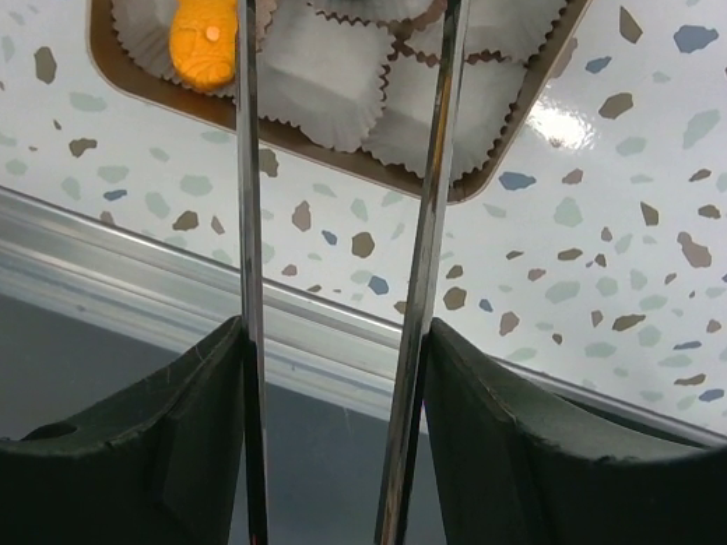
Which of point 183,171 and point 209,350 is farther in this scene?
point 183,171

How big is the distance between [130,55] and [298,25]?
80mm

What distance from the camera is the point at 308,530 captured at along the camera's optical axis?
0.523 m

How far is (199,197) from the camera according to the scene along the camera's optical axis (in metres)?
0.328

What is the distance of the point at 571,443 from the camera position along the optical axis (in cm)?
6.7

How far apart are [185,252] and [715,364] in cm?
35.8

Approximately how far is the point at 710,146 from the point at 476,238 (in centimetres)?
12.8

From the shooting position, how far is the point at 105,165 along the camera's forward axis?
320 millimetres

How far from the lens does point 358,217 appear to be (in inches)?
12.90

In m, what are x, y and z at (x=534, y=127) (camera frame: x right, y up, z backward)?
(0.089, 0.075, -0.288)

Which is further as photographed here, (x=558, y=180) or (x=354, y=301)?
(x=354, y=301)

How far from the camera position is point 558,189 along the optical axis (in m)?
0.308

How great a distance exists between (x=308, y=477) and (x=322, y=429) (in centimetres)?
6.6

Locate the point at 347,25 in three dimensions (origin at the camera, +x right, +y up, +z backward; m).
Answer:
(-0.007, 0.112, -0.247)

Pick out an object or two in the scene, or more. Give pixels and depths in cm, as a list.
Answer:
- orange fish (207, 25): 24.3 cm

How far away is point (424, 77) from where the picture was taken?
250mm

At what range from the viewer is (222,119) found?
0.244 metres

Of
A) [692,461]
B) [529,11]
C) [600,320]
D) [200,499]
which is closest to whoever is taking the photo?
[692,461]
